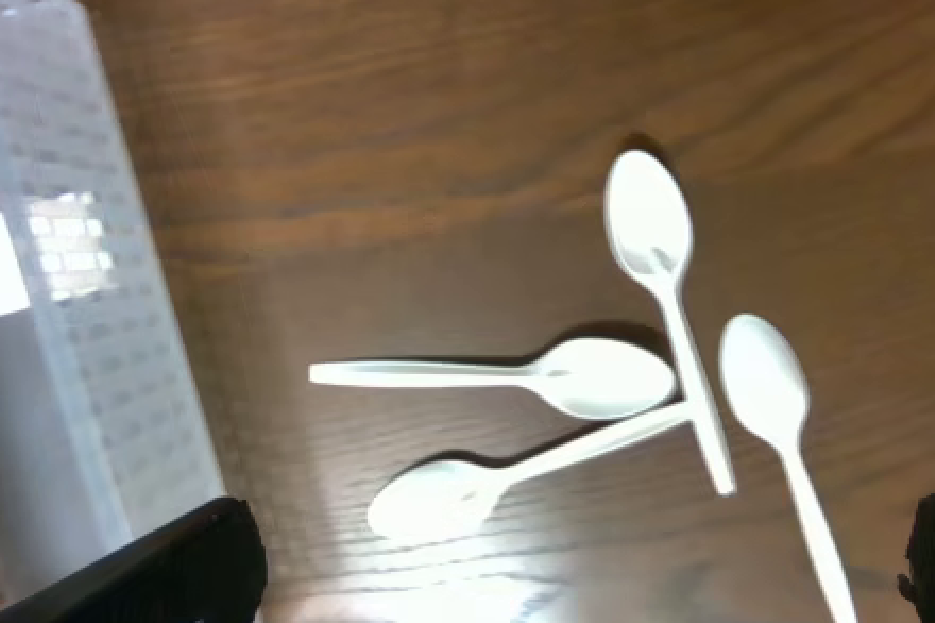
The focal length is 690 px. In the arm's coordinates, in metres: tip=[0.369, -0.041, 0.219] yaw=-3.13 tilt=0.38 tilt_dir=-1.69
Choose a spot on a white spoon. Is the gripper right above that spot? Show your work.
White spoon: at (600, 377)
Spot straight below the gripper: (549, 346)
Error right in the image: about 0.024 m
Error up in the image: about -0.014 m
Image right, in the arm's axes = (cos(yaw), sin(yaw)) = (cos(-3.13), sin(-3.13)) = (-1.000, -0.012)
Image up, in the arm's axes = (-sin(yaw), cos(yaw)) = (0.012, -1.000)
Move = error right * image right + error up * image up = 0.024 * (-1.000, -0.012) + (-0.014) * (0.012, -1.000) = (-0.024, 0.014) m
New position = tip + move = (0.369, -0.041) + (-0.024, 0.014) = (0.345, -0.027) m
Length of the move = sqrt((-0.024)^2 + 0.014^2) = 0.028 m
Lined up (within 0.02 m)? 0.028 >= 0.02, so no
